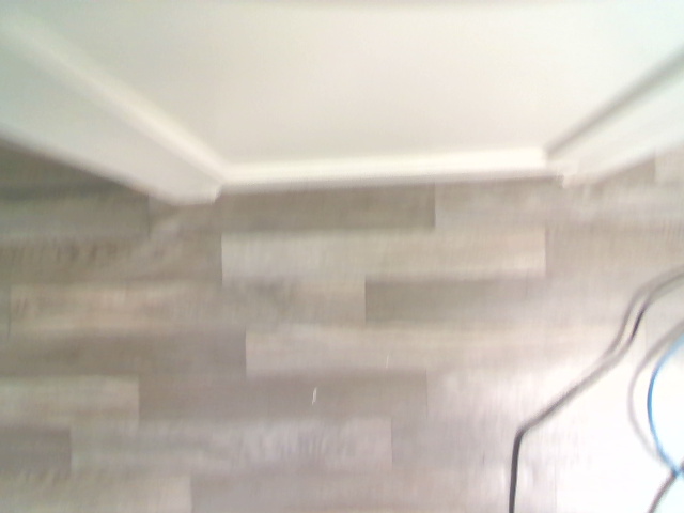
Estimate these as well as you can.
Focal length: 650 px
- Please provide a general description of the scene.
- The view looks down at wood-look planks that meet a pale wall with white trim along its base. Dark and blue cords lie towards the lower right, where the surface is brightly lit. The remainder of the area is largely clear.
- So how far away from us is the point at x=253, y=208 in this picture? [inches] Return JSON.
- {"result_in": 34.8}
- From this vantage point, how far off is the point at x=143, y=246? [inches] Return JSON.
- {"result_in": 35.0}
- From this vantage point, how far off is the grey plank floor at x=322, y=353? [inches] Return JSON.
- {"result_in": 34.7}
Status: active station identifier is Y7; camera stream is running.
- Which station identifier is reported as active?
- Station Y7
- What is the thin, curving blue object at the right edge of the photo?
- A blue cable
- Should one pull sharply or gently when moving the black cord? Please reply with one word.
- Gently
- How distant is the grey plank floor at x=322, y=353 from the point at x=304, y=284? [inches] Return JSON.
- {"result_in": 3.8}
